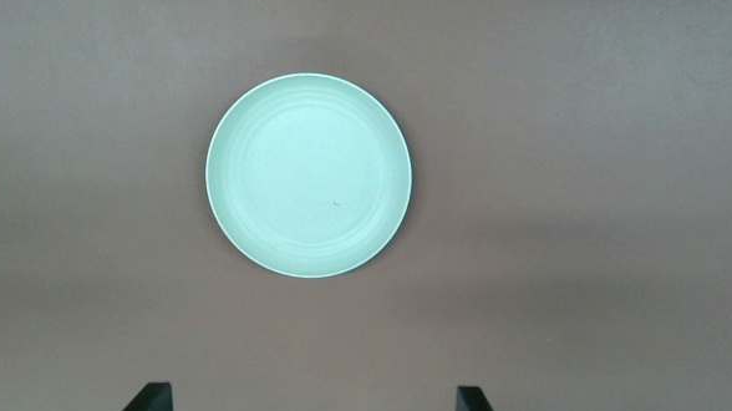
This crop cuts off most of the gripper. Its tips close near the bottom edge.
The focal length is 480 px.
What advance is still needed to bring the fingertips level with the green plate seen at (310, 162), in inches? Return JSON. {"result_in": 15.5}
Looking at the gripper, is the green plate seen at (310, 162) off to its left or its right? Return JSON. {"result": "left"}
